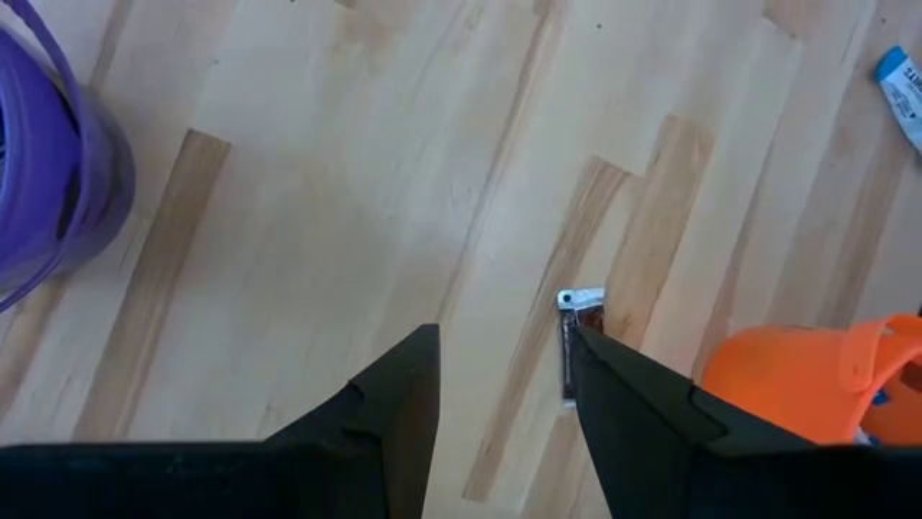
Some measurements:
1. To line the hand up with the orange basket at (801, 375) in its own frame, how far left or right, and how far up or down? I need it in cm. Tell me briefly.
Move 17.6 centimeters right and 9.0 centimeters down.
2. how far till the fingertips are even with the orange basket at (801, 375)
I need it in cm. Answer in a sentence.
Ignoring sideways offset, the orange basket is ahead of the fingertips along the gripper's pointing direction by 12.4 centimeters.
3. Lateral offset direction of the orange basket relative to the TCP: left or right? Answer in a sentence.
Compared with the jaws, the orange basket is off to the right.
